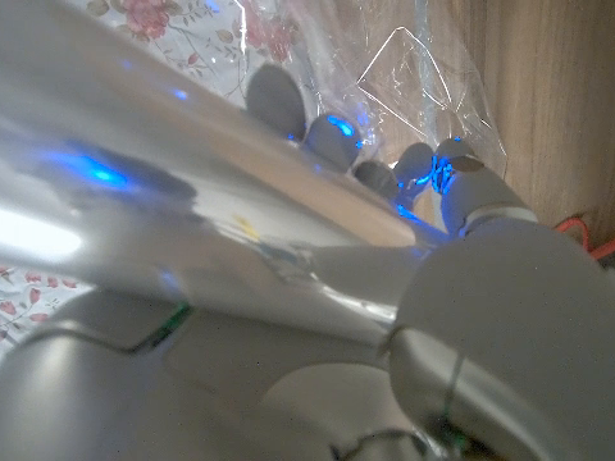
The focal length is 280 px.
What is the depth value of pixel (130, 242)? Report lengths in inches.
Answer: 2.6 in
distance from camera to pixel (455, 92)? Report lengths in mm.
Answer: 311 mm
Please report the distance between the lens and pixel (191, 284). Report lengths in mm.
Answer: 65 mm
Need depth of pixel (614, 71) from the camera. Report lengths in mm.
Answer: 198 mm
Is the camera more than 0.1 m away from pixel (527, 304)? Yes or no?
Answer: No
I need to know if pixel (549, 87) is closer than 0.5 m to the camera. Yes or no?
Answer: Yes
